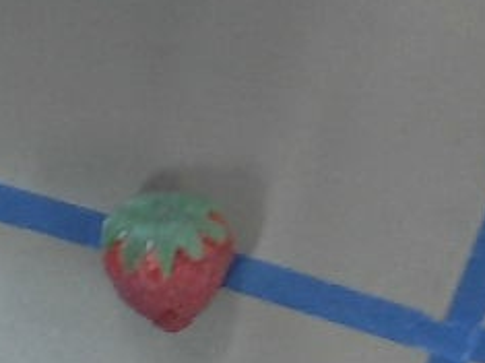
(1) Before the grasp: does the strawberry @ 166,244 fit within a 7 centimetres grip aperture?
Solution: yes
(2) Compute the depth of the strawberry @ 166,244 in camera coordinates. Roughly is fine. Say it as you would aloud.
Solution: twenty-two centimetres
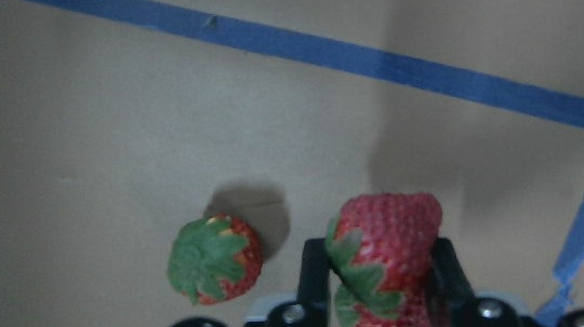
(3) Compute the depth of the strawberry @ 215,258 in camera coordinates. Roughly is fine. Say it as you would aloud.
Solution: sixteen centimetres
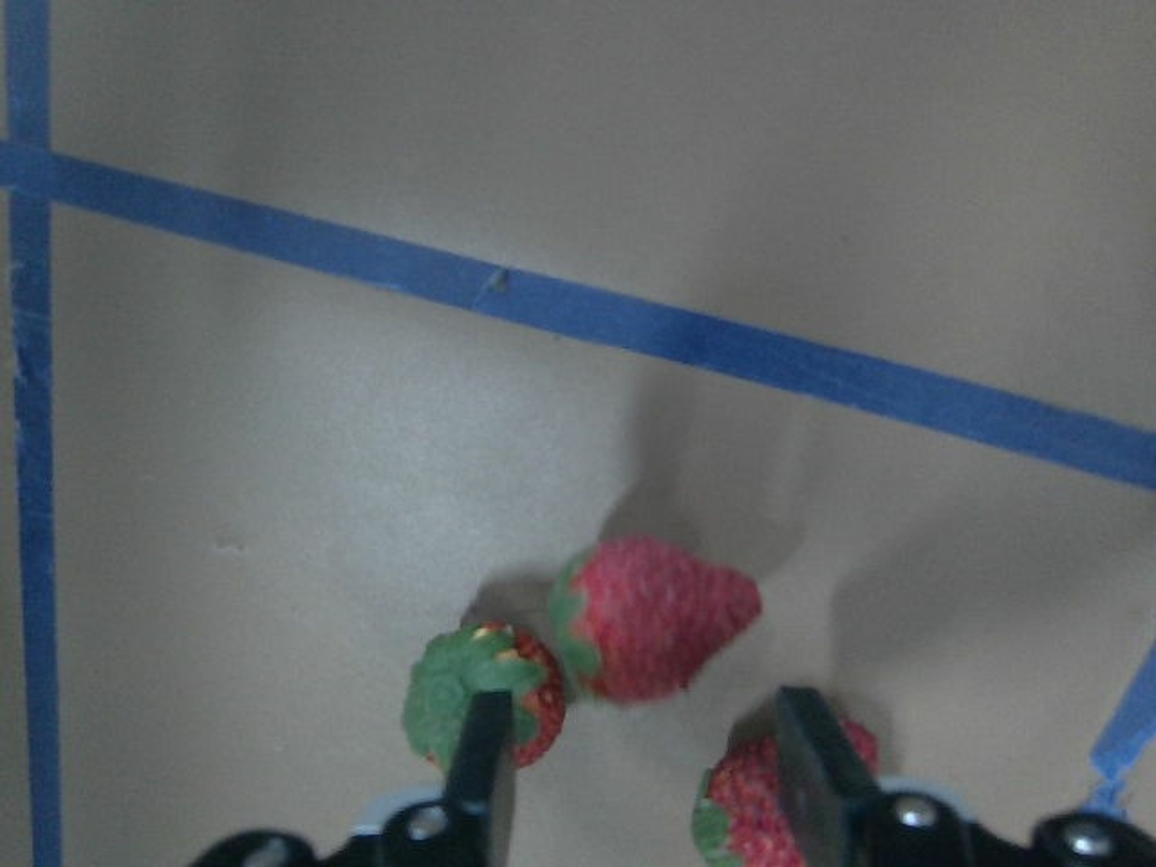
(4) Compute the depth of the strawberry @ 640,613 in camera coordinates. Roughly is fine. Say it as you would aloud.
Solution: sixteen centimetres
